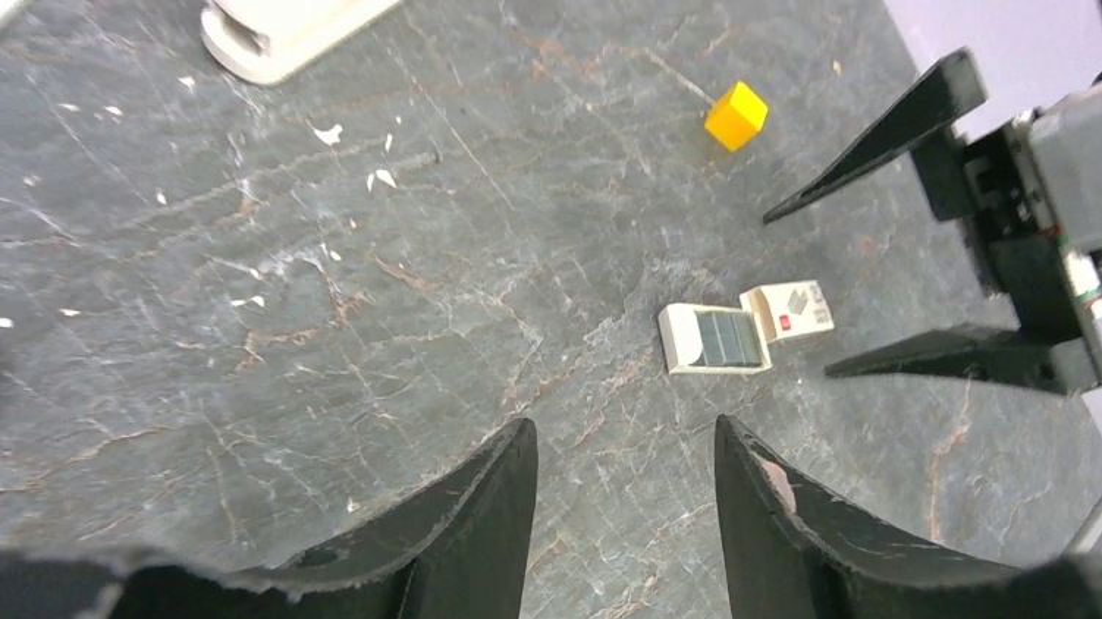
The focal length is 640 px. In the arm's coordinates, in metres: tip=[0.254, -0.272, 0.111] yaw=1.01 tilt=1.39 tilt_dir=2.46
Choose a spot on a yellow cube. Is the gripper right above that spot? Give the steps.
Yellow cube: pixel (737, 116)
Spot straight below the gripper: (467, 514)
Error right in the image: about 0.126 m
Error up in the image: about 0.242 m
Image right, in the arm's axes = (cos(yaw), sin(yaw)) = (cos(1.01), sin(1.01)) = (0.532, 0.847)
Image up, in the arm's axes = (-sin(yaw), cos(yaw)) = (-0.847, 0.532)
Move = error right * image right + error up * image up = 0.126 * (0.532, 0.847) + 0.242 * (-0.847, 0.532) = (-0.138, 0.235) m
Goal = tip + move = (0.254, -0.272) + (-0.138, 0.235) = (0.116, -0.037) m
Distance to move = sqrt((-0.138)^2 + 0.235^2) = 0.273 m
Lined up (within 0.02 m)? 0.273 >= 0.02, so no
